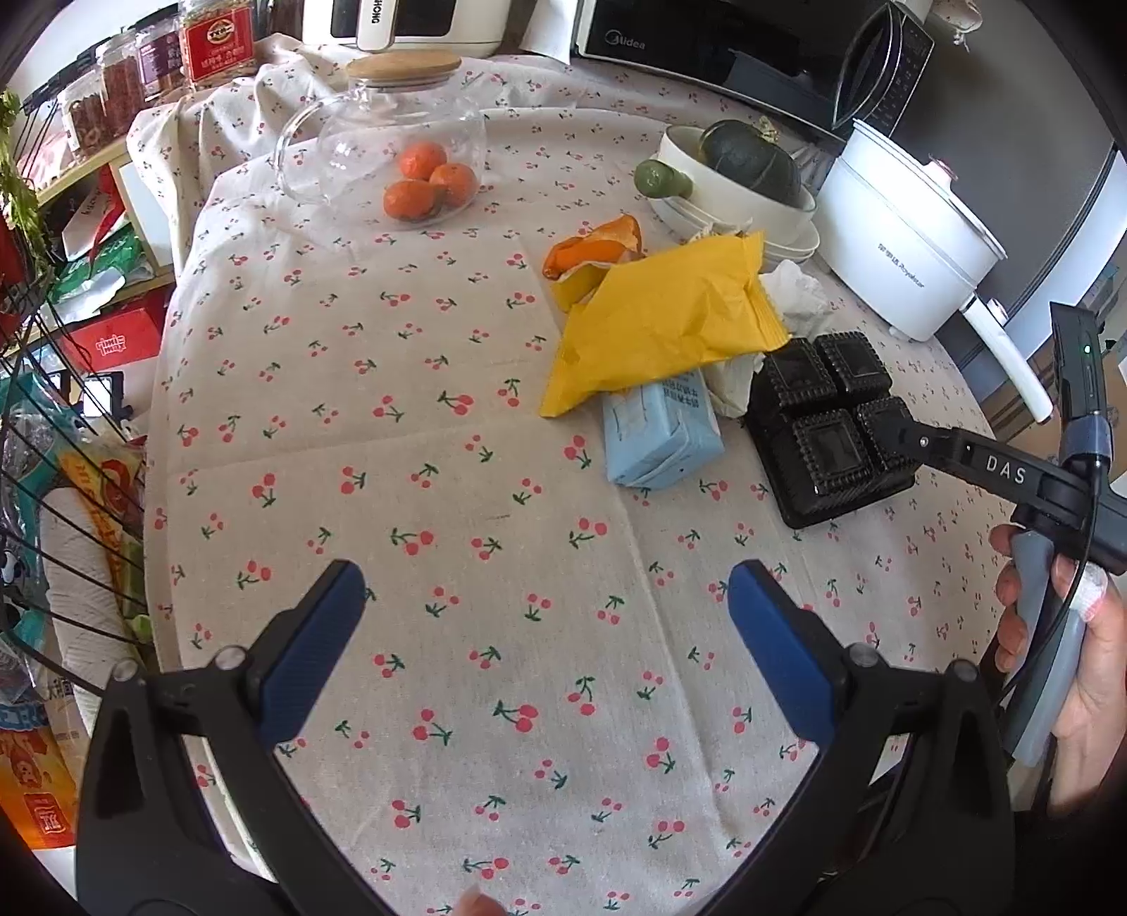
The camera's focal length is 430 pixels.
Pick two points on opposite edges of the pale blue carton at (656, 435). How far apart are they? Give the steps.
Physical size ≈ 5.3 cm
Edge pixels: (605, 449), (716, 420)
Apparent size = √((716 − 605)² + (449 − 420)²) = 115 px
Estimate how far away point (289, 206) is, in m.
0.277
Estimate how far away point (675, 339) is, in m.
0.161
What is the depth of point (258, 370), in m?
0.203
